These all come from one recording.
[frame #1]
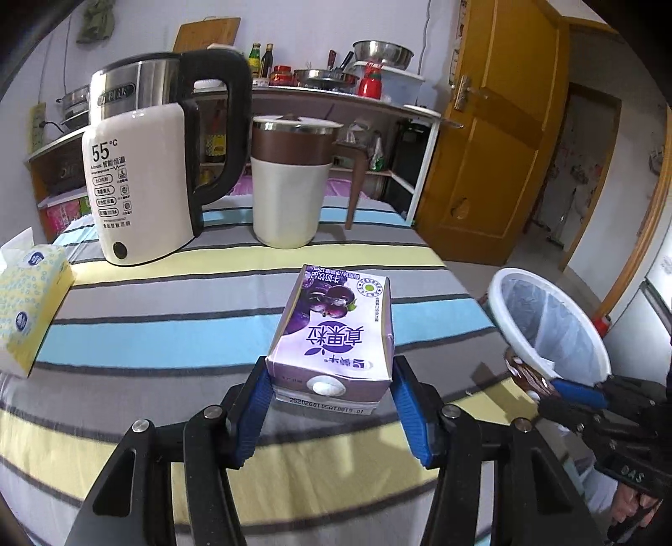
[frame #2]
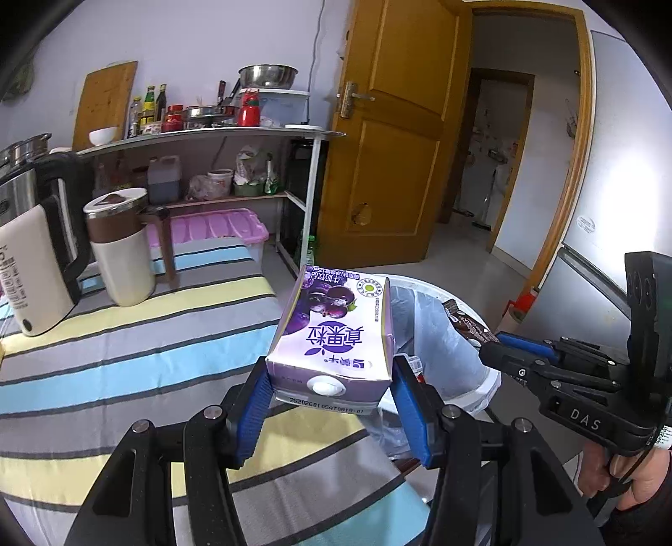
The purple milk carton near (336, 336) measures 5.2 cm across.
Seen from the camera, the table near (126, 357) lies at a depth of 20.0 cm.
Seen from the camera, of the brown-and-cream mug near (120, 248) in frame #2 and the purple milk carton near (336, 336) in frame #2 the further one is the brown-and-cream mug.
